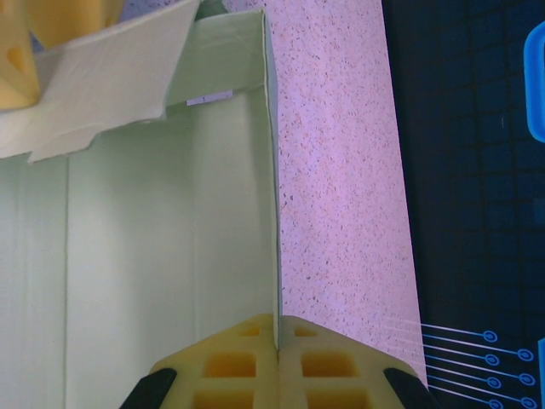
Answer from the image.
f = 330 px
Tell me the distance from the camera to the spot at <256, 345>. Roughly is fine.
~7 cm
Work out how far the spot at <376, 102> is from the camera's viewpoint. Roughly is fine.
~41 cm
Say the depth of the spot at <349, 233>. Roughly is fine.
~35 cm
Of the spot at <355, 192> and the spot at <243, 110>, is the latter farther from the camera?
no
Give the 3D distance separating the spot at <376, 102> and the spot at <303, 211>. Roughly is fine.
~20 cm
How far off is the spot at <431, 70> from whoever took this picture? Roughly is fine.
~43 cm
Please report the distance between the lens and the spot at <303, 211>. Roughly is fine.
~29 cm
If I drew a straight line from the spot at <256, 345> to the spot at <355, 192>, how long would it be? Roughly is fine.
~30 cm
